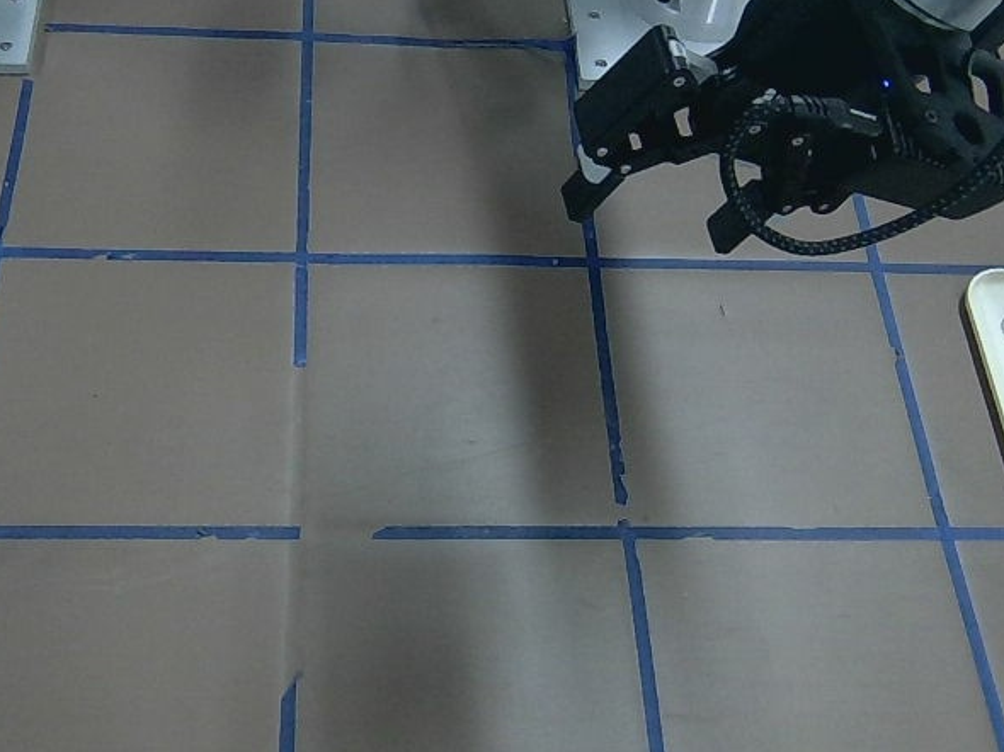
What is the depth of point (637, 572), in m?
0.851
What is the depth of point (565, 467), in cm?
88.3
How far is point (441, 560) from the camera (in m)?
0.843
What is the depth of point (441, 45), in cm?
109.2
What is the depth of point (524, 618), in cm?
83.1
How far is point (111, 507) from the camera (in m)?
0.856
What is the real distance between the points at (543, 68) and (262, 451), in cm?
45.8
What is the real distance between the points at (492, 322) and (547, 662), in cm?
27.4
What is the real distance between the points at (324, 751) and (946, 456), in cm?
51.8
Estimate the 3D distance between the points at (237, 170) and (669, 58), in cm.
57.7
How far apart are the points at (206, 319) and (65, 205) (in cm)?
16.5
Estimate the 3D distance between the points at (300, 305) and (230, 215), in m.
0.108
